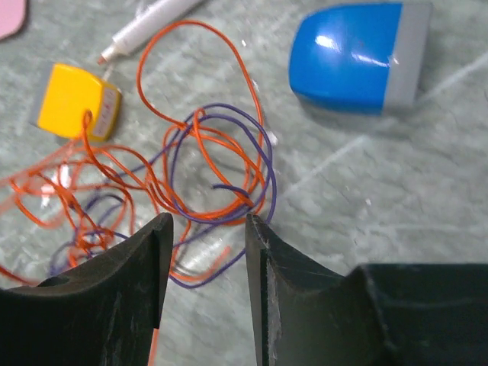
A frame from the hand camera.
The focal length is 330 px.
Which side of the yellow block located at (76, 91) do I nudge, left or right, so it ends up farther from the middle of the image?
Right.
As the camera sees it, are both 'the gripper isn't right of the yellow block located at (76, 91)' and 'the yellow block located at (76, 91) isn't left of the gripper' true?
No.
